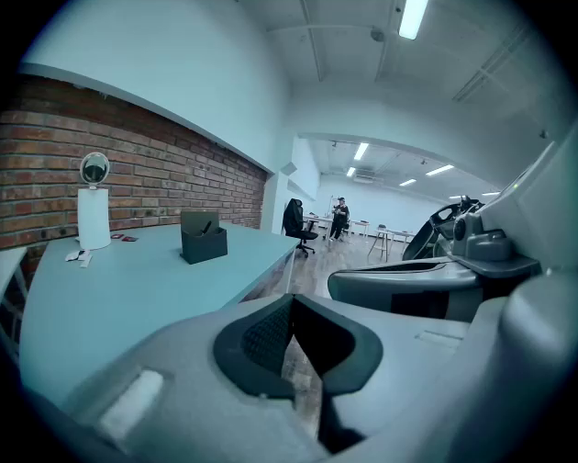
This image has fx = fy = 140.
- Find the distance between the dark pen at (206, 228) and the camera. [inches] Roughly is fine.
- 17 inches
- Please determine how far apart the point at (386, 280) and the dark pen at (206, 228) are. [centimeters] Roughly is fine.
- 49 centimeters
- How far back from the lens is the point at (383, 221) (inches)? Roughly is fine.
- 206 inches
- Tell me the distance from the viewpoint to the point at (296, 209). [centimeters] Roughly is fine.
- 288 centimeters
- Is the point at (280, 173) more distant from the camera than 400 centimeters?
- No
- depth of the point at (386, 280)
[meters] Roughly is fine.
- 0.07 meters
